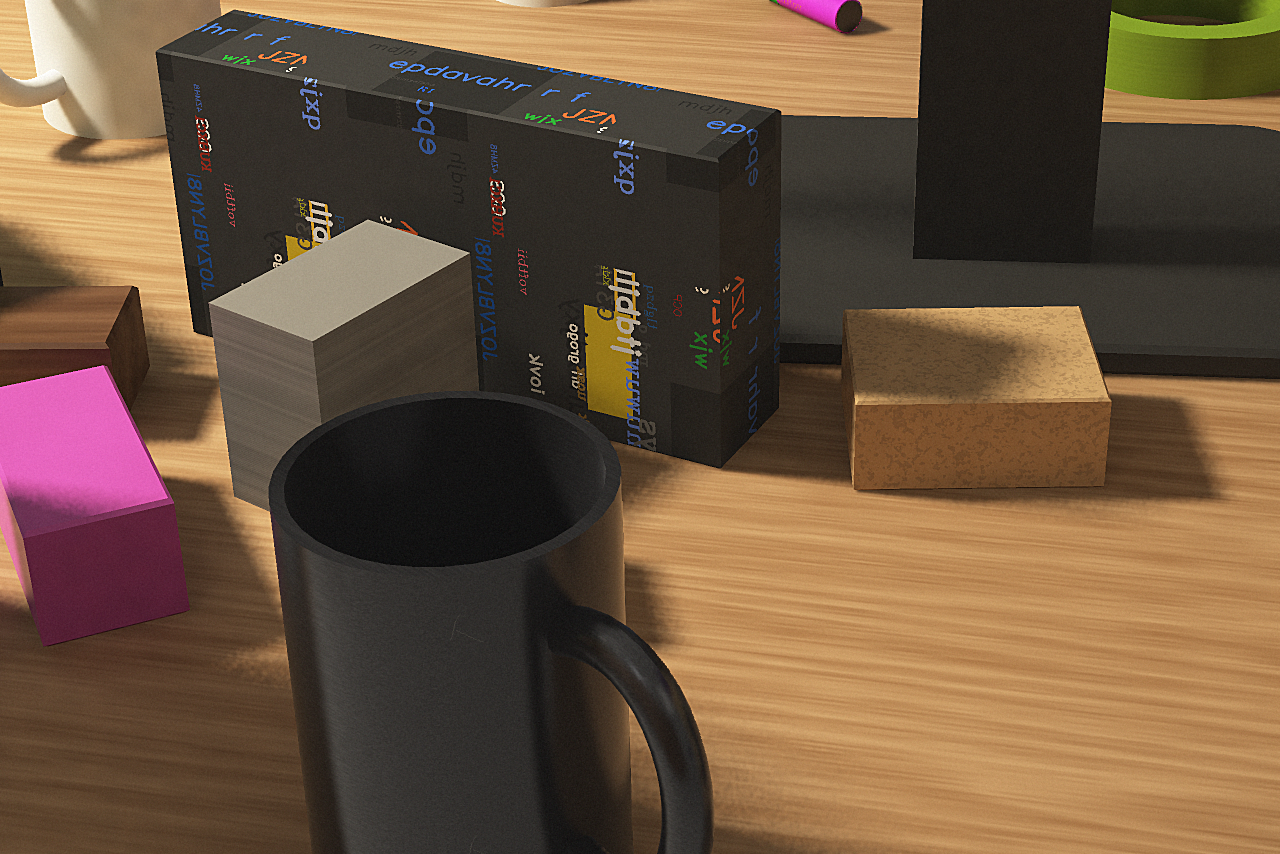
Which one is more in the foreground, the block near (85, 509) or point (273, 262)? block near (85, 509)
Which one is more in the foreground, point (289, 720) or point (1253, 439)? point (289, 720)
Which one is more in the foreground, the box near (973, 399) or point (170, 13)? box near (973, 399)
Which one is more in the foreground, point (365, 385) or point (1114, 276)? point (365, 385)
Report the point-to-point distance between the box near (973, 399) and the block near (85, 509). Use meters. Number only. 0.231
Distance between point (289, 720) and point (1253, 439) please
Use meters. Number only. 0.282
